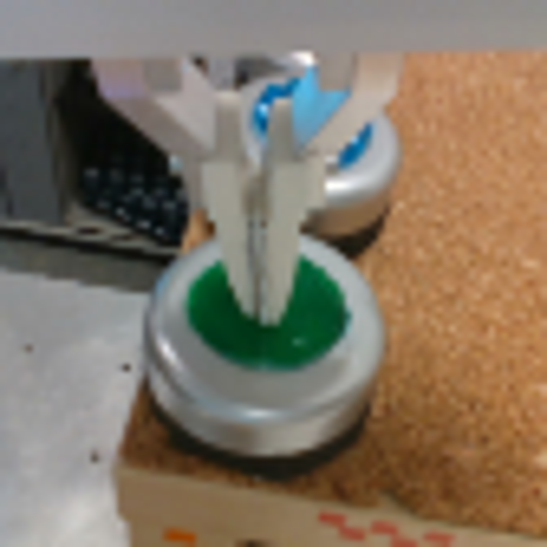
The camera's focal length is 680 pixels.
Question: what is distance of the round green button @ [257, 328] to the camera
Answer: around 181 millimeters

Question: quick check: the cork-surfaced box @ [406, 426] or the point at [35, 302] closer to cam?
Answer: the cork-surfaced box @ [406, 426]

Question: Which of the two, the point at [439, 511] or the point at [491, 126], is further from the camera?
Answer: the point at [491, 126]

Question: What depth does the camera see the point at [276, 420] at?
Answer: around 173 millimeters

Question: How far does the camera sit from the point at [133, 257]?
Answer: around 1495 millimeters

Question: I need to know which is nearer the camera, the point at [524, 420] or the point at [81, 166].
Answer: the point at [524, 420]

